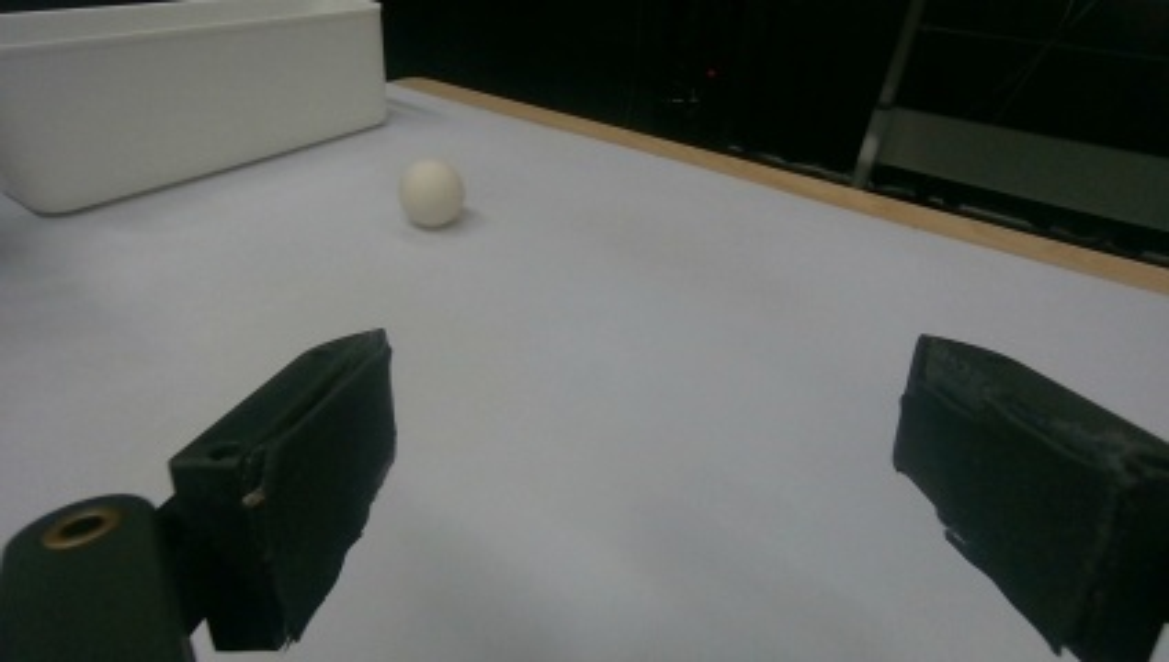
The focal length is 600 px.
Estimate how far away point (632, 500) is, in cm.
21.4
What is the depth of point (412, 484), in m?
0.216
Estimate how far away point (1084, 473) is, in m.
0.061
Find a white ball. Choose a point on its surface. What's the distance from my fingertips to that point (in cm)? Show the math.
Where the fingertips would meet: at (630, 376), depth ≈ 11.2 cm
White ball: at (431, 194), depth ≈ 35.0 cm
Forward = object depth − fingertip depth = 35.0 − 11.2 = 23.8 cm
Right of the fingertips ≈ -9.7 cm
Down from the fingertips ≈ -8.9 cm
Total distance = √(forward² + right² + down²) = √(23.8² + (-9.7)² + (-8.9)²) = 27.2 cm
